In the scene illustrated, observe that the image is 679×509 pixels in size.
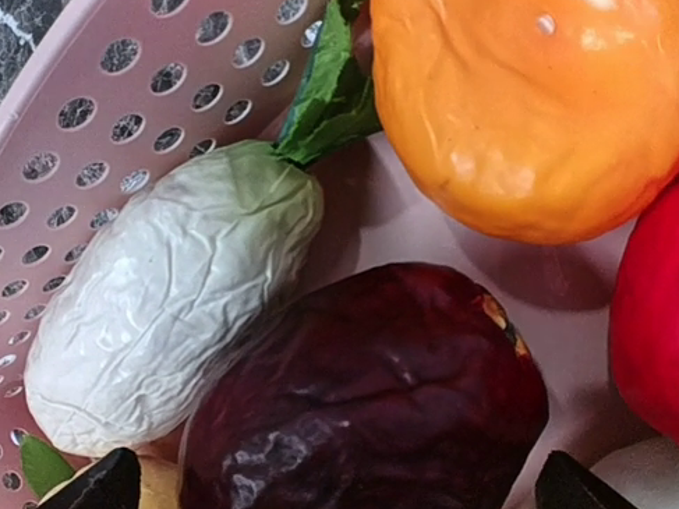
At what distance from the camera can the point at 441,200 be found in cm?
8.7

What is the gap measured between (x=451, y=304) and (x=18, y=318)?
0.411ft

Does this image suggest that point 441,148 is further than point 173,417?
No

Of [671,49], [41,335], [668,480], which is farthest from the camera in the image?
[41,335]

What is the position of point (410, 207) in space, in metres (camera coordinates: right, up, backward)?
(0.020, 0.013, -0.135)

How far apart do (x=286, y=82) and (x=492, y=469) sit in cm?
10.7

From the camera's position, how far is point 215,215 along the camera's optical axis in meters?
0.105

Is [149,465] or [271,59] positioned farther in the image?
[149,465]

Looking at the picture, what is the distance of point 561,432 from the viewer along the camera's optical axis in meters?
0.126

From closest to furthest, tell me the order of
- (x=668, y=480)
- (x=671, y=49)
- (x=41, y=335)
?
1. (x=671, y=49)
2. (x=668, y=480)
3. (x=41, y=335)

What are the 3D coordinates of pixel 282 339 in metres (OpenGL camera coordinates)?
(-0.011, -0.017, -0.093)

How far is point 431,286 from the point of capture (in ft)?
0.314

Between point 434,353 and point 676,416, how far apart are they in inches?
1.96

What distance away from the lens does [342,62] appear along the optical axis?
100 millimetres

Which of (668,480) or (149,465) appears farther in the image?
(149,465)

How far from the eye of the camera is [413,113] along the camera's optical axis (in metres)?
0.081

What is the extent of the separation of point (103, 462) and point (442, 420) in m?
0.068

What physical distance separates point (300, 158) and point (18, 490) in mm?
168

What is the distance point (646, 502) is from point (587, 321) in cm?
5.4

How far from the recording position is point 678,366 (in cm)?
6.8

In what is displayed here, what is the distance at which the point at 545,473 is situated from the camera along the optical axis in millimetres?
93

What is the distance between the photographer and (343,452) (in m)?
0.075

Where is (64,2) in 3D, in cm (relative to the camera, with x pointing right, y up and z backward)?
(-12.4, 11.3, -17.0)
